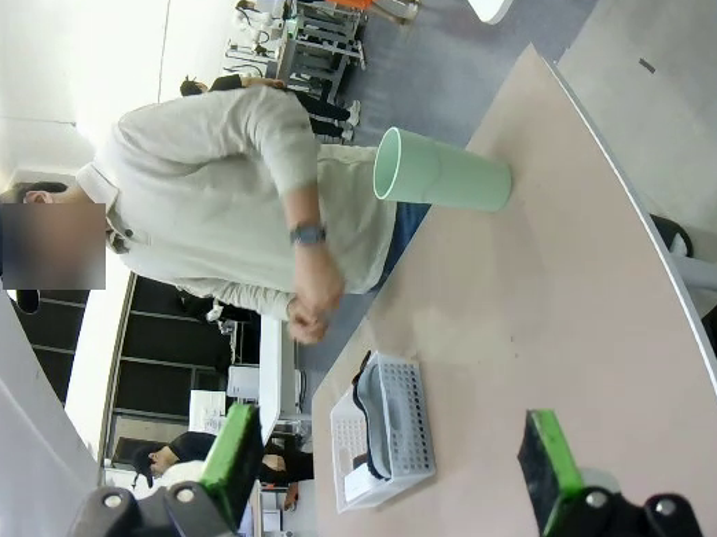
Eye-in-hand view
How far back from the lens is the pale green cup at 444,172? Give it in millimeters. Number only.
560
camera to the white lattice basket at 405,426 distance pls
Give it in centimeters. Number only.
70.8
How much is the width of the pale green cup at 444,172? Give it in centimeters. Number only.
7.2
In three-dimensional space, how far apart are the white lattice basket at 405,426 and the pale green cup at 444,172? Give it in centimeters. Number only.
37.7
